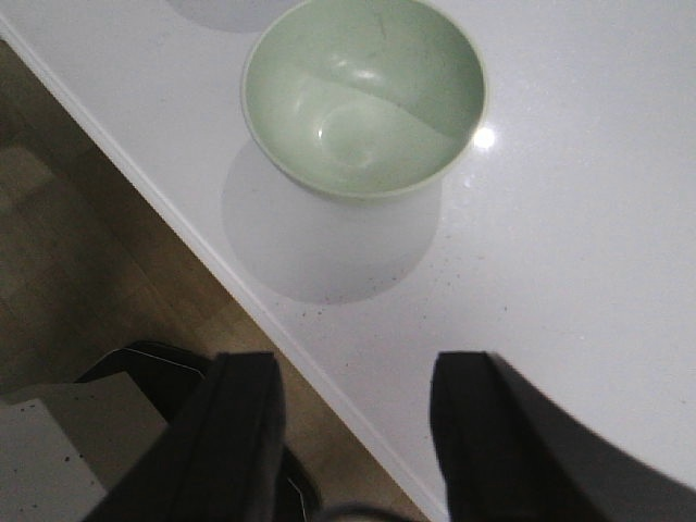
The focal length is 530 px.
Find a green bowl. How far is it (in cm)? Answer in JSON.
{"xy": [363, 92], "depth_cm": 35.1}
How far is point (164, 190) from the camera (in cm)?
33.9
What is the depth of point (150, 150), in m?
0.348
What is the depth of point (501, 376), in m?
0.098
